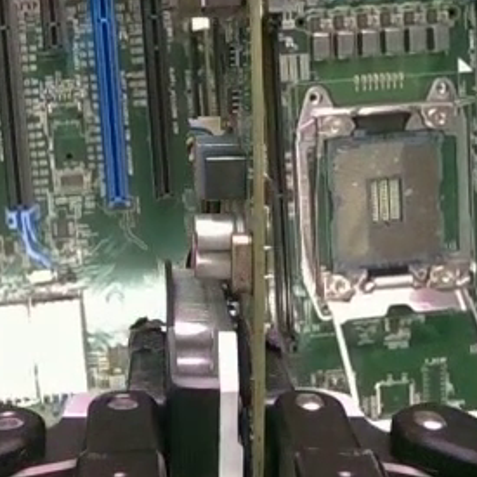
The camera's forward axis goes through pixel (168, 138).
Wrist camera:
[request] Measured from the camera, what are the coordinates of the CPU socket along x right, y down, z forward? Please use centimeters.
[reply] 9.3, 1.6, 29.6
